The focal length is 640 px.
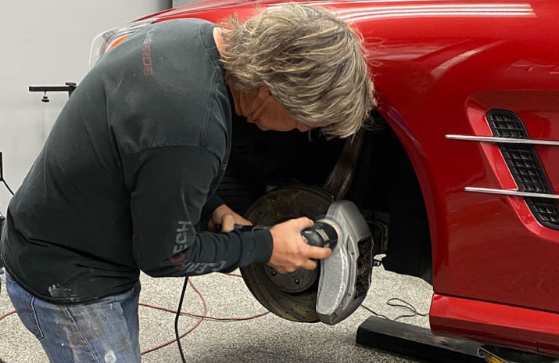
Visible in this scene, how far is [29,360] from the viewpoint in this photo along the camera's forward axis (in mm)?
2106

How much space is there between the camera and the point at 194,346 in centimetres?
229

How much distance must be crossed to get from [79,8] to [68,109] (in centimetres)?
276

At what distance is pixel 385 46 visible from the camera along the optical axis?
1.26m

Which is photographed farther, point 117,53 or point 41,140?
point 41,140

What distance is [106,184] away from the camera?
1145mm

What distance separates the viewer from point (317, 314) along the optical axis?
63.0 inches

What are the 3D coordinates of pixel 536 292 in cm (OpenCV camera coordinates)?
(50, 21, 123)

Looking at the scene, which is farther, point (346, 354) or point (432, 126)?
point (346, 354)

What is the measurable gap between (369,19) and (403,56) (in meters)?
0.12

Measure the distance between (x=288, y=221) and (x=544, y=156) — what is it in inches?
20.3

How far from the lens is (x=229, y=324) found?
8.19 feet

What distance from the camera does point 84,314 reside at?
4.22 ft

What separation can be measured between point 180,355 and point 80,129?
50.3 inches

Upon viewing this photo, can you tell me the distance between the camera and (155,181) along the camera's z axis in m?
1.03

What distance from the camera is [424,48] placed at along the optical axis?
4.01 feet

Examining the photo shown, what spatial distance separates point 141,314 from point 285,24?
179 cm

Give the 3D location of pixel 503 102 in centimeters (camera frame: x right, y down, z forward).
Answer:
(42, -15, 118)

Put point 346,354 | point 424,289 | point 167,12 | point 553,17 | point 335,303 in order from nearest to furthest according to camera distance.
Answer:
point 553,17 → point 335,303 → point 167,12 → point 346,354 → point 424,289

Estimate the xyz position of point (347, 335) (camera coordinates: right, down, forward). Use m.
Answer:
(0.26, 0.59, 2.44)

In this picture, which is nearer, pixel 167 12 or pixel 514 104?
pixel 514 104

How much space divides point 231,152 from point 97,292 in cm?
60

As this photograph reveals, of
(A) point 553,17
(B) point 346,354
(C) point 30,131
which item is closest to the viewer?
(A) point 553,17
